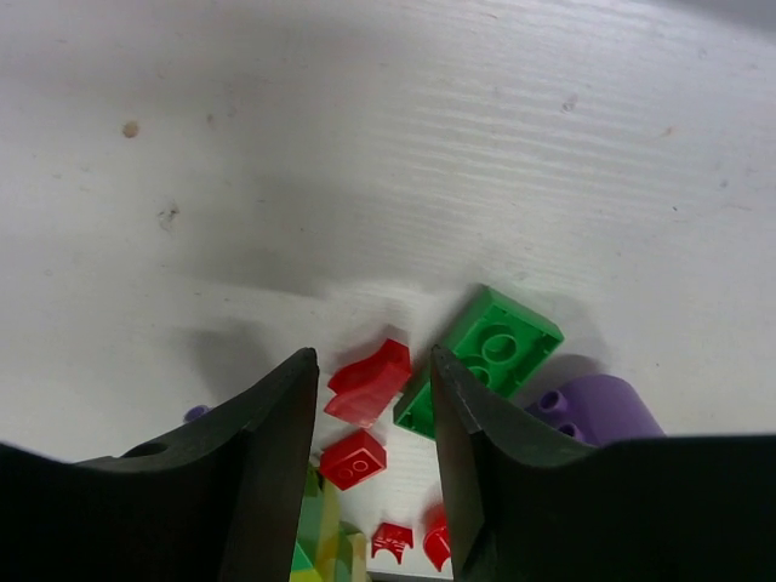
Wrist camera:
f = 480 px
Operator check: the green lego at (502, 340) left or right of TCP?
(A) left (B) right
B
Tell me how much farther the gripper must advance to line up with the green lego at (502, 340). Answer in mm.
17 mm
